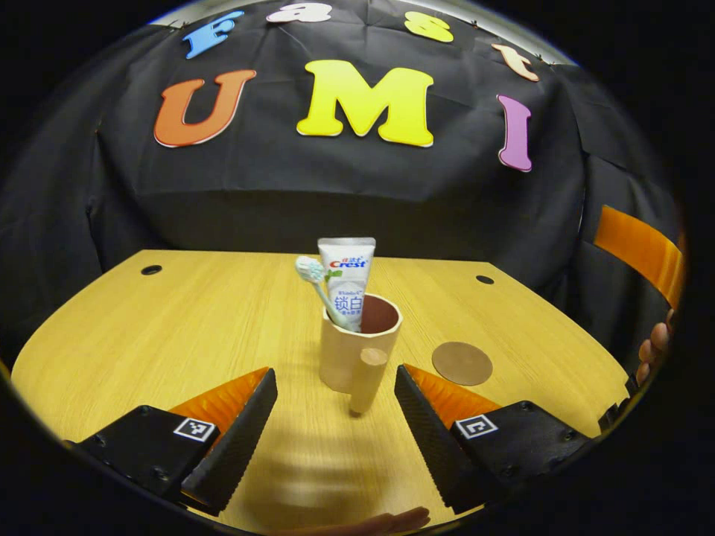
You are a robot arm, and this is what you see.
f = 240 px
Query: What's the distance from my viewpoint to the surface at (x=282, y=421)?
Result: ~17.4 centimeters
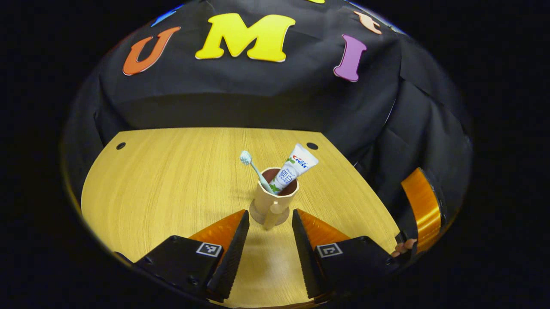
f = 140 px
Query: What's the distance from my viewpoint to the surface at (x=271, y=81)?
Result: ~39.4 centimeters
